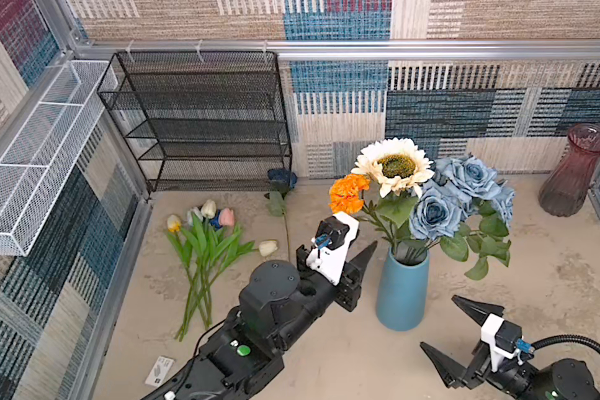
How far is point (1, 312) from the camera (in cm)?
75.9
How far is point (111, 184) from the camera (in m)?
1.119
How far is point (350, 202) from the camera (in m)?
0.740
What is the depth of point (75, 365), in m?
0.951
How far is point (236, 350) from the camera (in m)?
0.555
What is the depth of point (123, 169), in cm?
117.7
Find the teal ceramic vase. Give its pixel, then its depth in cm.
(402, 291), 84.3 cm
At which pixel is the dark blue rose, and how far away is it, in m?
(284, 176), 1.174 m
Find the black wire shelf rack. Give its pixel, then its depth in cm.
(193, 120), 113.0 cm
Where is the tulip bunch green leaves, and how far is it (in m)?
(212, 239), 1.073 m
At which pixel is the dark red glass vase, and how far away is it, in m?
(564, 187), 1.105 m
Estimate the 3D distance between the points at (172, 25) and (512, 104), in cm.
77.3
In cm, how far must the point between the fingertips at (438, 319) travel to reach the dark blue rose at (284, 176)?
59.3
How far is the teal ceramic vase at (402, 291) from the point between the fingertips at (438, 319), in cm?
11.3
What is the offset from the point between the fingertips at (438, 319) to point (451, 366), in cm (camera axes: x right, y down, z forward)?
0.8, 5.7, -6.1
